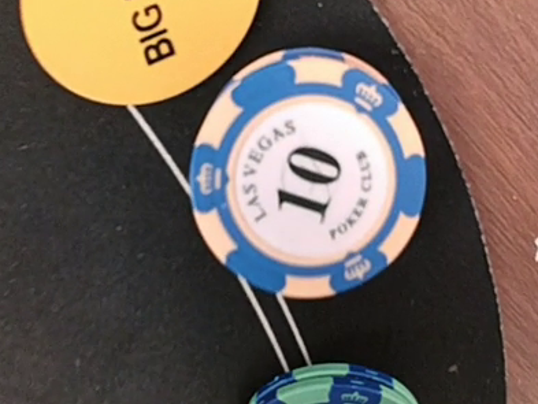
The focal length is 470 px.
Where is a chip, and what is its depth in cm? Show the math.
Position in the image: (310, 166)
Edges: (308, 48), (308, 297)
Apparent size = 297 - 48 = 249 px
Actual size ≈ 4.2 cm
Distance = focal length · actual size / apparent size = 470 · 4.2 / 249 = 7.9 cm
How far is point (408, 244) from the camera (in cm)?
9.7
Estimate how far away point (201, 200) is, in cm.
7.2
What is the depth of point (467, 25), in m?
0.10
